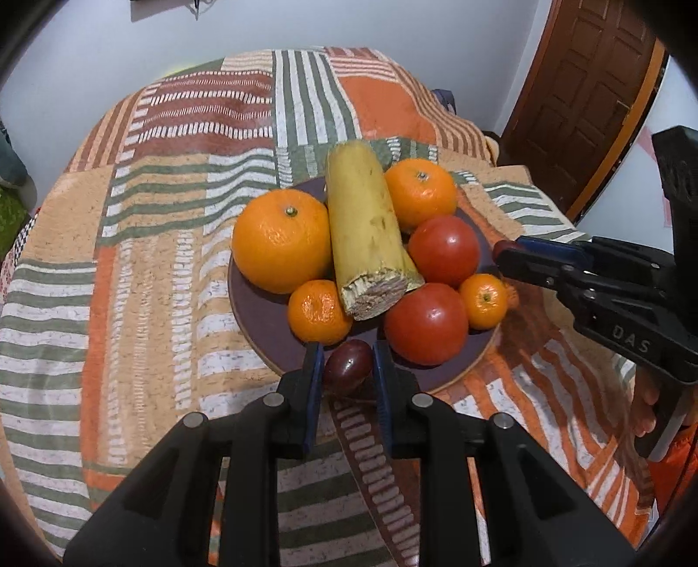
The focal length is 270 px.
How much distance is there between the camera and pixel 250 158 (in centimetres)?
24.4

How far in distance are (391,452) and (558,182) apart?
6.735 ft

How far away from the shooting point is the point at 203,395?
12.6 centimetres

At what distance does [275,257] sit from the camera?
0.460 ft

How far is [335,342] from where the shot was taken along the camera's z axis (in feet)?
0.479

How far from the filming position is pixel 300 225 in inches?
5.68

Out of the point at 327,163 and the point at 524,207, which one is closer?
the point at 327,163

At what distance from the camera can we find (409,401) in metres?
0.080

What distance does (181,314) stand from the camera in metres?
0.158

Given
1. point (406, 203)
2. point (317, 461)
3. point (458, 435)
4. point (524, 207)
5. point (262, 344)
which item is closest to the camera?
point (458, 435)

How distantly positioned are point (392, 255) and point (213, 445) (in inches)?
4.16

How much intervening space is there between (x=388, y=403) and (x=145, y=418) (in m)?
0.152

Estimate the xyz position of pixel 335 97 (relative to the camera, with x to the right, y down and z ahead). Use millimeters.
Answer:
(-20, -261, 316)

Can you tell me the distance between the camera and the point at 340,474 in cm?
11.2

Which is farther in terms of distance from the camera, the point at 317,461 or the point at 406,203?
the point at 406,203

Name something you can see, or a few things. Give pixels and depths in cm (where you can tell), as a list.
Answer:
- yellow sugarcane-like stalk [367, 227]: 12.8 cm
- wooden door [580, 95]
- dark purple plate [261, 323]: 15.4 cm
- dark red plum [347, 367]: 11.2 cm

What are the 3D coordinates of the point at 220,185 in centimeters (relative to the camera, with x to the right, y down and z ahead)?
(-12.7, -9.4, 23.0)

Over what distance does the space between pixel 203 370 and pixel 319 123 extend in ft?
0.977
